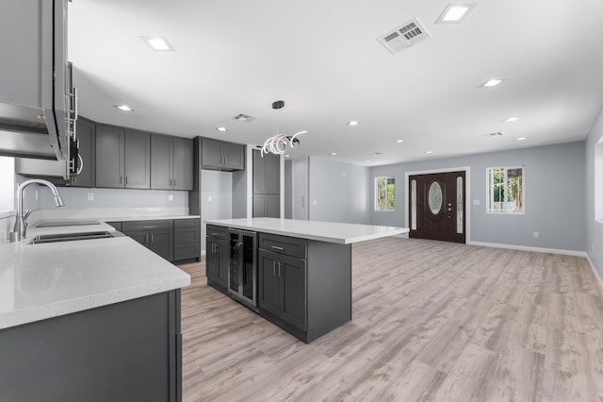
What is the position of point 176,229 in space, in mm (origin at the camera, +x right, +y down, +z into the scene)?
(-2184, 503, 4688)

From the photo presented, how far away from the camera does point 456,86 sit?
9.50 ft

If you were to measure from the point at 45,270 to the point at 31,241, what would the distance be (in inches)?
44.2

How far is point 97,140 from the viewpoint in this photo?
4.25 meters

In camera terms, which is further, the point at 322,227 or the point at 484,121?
the point at 484,121

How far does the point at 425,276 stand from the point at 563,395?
248 cm

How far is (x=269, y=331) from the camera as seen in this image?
7.77ft

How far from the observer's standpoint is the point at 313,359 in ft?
6.38

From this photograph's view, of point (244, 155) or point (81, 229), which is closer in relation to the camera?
point (81, 229)

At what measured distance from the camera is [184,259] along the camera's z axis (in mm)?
4824

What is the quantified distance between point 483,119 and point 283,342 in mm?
4170

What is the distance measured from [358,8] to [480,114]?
2.99 m

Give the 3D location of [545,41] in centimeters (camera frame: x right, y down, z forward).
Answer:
(191, -125, 210)

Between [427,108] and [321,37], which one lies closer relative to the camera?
[321,37]

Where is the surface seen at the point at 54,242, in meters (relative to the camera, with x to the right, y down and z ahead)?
(-1.54, 0.26, 1.66)

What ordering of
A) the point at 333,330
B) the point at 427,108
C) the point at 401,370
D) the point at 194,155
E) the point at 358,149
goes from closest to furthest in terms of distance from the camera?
the point at 401,370
the point at 333,330
the point at 427,108
the point at 194,155
the point at 358,149

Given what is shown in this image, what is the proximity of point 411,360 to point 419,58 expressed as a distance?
2.44m

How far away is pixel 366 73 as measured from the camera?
2596 mm

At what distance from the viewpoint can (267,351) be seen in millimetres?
2049

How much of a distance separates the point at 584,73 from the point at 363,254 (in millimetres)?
4195

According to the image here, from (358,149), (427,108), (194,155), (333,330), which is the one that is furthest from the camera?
(358,149)

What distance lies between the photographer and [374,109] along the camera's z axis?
11.9ft

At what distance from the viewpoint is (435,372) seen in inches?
70.6
